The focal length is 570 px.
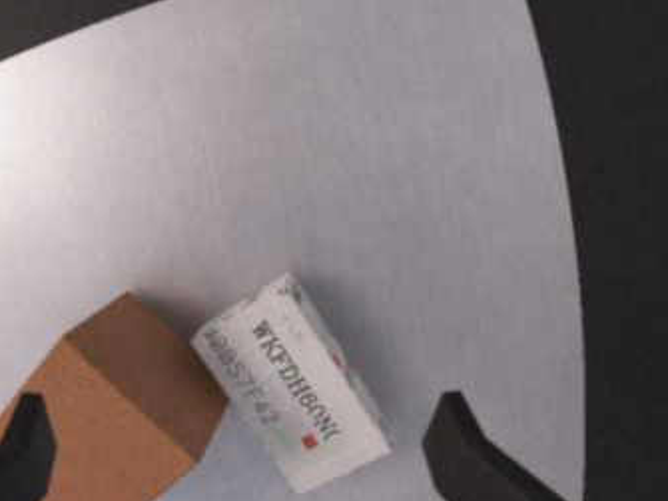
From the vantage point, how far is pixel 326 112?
0.256 metres

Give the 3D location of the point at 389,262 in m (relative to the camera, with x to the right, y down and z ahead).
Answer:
(0.026, 0.006, 0.268)

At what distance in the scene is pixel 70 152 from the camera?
26.2cm

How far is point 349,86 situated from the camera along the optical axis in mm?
253

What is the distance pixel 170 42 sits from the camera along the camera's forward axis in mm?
251

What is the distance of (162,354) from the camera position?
0.829 ft

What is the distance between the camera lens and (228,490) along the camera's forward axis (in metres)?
0.295

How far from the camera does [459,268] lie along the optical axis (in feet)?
0.877

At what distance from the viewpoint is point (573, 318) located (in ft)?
0.886

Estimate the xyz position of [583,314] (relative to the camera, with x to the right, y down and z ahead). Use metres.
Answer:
(0.127, 0.031, 0.270)
